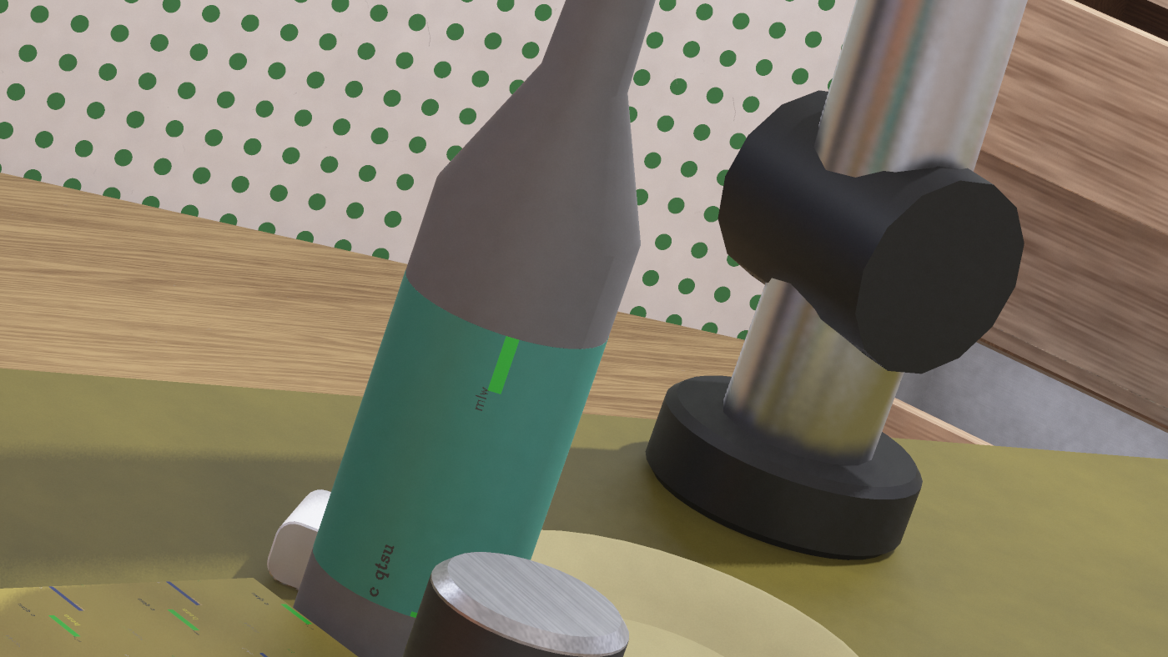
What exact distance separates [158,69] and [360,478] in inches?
103.71

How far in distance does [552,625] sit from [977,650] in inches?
20.27

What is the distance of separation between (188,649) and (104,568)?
4.90 inches

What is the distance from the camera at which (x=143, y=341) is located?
393.4 cm

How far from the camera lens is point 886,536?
1.988 metres

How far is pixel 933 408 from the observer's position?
3364 millimetres

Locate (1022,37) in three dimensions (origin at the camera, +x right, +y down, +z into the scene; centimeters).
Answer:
(29.4, -19.6, 311.4)

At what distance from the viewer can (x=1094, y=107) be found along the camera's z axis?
3.096 m

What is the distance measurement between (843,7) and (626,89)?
2.805 metres

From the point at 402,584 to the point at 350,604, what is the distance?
2.2 centimetres

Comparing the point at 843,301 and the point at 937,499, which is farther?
the point at 937,499

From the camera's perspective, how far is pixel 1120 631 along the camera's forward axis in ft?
6.601

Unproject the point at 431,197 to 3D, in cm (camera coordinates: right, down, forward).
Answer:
(-5.4, -4.6, 163.3)

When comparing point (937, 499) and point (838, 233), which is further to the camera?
point (937, 499)

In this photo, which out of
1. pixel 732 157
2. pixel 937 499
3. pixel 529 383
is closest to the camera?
pixel 529 383

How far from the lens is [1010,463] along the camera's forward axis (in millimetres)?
2190

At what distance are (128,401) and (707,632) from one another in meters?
0.255

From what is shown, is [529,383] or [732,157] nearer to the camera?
[529,383]

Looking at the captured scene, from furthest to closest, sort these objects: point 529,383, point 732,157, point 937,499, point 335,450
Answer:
point 732,157, point 937,499, point 335,450, point 529,383

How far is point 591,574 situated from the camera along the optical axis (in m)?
1.825

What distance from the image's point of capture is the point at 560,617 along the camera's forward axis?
145.5 cm

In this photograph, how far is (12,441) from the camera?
179.3 cm

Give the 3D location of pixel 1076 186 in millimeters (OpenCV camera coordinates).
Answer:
(330, -95, 3109)
